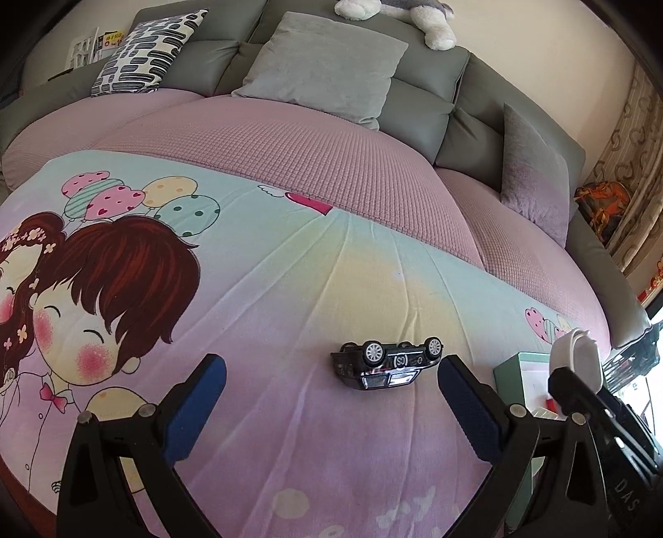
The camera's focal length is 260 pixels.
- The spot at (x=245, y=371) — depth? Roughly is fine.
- Roughly 13 cm
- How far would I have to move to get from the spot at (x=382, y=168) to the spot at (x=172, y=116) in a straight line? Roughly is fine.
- Roughly 42 cm
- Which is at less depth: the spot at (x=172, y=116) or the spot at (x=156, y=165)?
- The spot at (x=156, y=165)
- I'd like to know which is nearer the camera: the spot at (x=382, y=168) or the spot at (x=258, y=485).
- The spot at (x=258, y=485)
